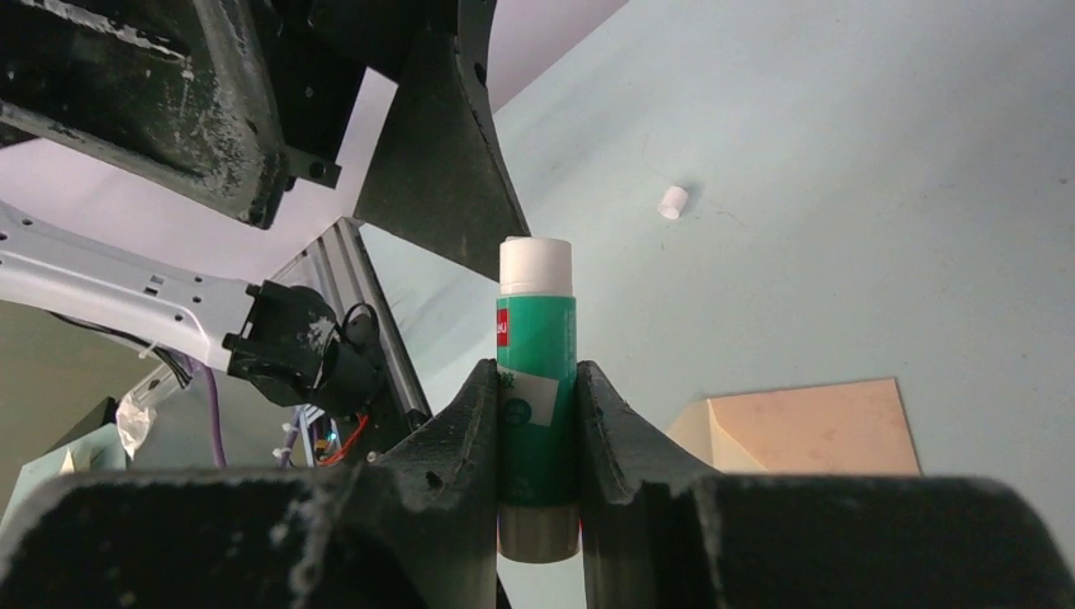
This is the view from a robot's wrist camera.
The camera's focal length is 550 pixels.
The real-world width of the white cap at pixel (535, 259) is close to 16 millimetres.
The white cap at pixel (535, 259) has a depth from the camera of 125 millimetres.
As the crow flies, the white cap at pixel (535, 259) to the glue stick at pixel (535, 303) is 10 millimetres.
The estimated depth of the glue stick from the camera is 123 millimetres.
